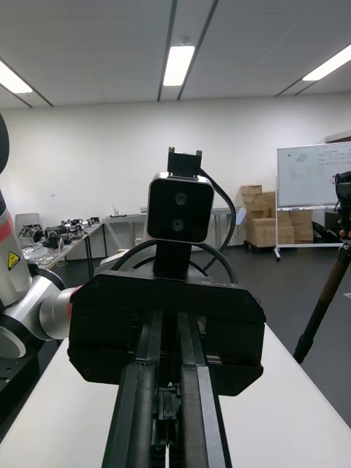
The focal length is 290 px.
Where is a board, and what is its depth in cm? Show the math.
Position in the image: (300, 176)
Edge pixels: (312, 146), (315, 205)
Apparent size = √((315 − 312)² + (205 − 146)²) = 59 px
Real size ≈ 88.6 cm
Distance = focal length × real size ÷ apparent size = 290 × 88.6 ÷ 59 = 435.5 cm
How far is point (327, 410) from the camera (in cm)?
63.3
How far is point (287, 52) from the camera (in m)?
3.49
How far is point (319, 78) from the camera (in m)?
4.32
